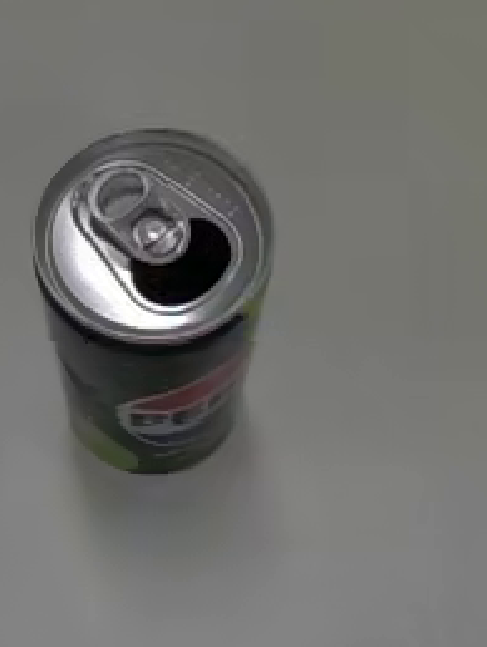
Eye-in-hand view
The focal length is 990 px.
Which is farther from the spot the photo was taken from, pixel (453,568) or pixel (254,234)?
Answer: Pixel (453,568)
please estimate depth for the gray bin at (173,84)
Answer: Gray bin not found
